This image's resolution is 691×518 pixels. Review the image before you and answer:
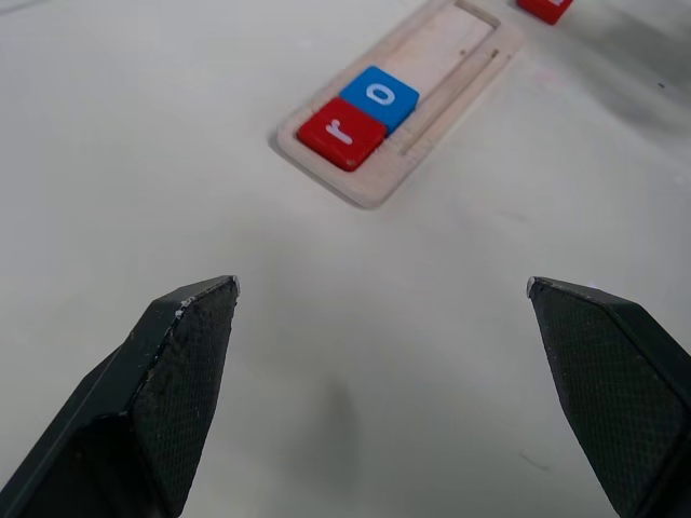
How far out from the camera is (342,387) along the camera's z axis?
144mm

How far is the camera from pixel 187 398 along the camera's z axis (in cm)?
7.2

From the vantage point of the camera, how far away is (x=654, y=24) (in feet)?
0.913

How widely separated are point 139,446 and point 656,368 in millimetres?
74

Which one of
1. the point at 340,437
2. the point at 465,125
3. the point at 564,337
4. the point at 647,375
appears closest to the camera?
the point at 647,375

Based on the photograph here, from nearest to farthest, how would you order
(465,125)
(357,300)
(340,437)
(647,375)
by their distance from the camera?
1. (647,375)
2. (340,437)
3. (357,300)
4. (465,125)

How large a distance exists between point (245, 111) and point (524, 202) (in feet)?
0.441

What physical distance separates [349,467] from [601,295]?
9.0 cm

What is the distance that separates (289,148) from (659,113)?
21.2cm

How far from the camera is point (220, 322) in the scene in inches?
3.58

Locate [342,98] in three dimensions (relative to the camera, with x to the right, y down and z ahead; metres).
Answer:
(-0.001, -0.077, 0.202)

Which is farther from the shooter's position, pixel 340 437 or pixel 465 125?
pixel 465 125

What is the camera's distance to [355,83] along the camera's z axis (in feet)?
0.679

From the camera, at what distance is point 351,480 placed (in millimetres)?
129

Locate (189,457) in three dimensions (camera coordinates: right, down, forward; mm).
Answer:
(-27, 34, 72)

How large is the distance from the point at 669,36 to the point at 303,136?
0.260 metres

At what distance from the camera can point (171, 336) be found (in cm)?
6.7

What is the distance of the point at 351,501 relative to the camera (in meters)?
0.126

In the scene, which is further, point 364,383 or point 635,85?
point 635,85

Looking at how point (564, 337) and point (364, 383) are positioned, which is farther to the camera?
point (364, 383)

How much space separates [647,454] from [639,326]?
0.76 inches

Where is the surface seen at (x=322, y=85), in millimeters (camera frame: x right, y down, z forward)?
(-12, -88, 213)

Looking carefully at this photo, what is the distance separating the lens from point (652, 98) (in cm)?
24.5
